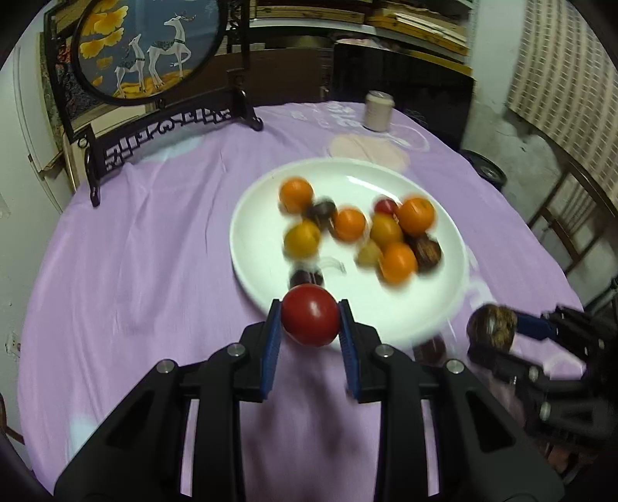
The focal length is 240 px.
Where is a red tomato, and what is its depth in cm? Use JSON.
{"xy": [310, 315], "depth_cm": 10.5}
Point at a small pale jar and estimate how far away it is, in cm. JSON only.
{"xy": [379, 110], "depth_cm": 44.9}
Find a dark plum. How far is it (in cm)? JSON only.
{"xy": [429, 346], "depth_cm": 17.2}
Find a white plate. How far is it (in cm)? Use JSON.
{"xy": [262, 197], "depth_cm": 26.9}
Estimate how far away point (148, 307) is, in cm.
19.1
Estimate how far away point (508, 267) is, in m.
0.248
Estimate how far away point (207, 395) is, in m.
0.056
